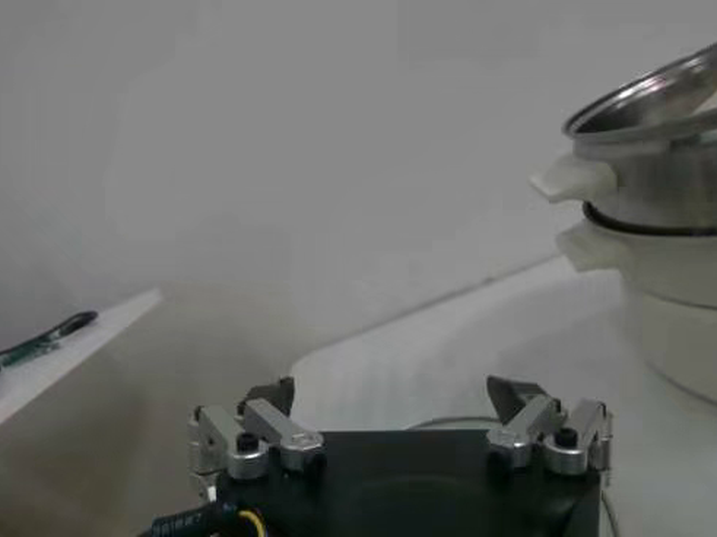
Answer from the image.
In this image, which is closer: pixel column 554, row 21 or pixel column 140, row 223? Pixel column 554, row 21.
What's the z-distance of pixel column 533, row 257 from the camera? 725 mm.
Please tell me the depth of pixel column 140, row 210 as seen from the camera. 724 mm.
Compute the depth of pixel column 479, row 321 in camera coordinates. 642 mm.
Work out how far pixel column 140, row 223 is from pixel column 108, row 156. 104 mm.
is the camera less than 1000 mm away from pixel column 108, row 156 Yes.
